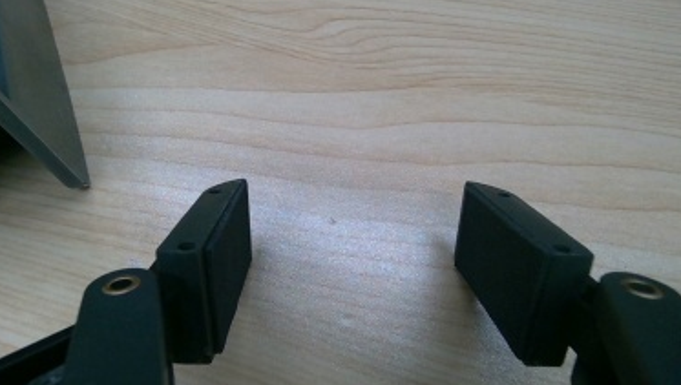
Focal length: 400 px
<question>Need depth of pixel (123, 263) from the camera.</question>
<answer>The depth of pixel (123, 263) is 101 millimetres.</answer>
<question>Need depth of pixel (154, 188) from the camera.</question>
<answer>The depth of pixel (154, 188) is 113 millimetres.</answer>
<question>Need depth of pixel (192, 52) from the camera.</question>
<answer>The depth of pixel (192, 52) is 142 millimetres.</answer>
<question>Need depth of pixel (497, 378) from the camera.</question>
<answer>The depth of pixel (497, 378) is 92 millimetres.</answer>
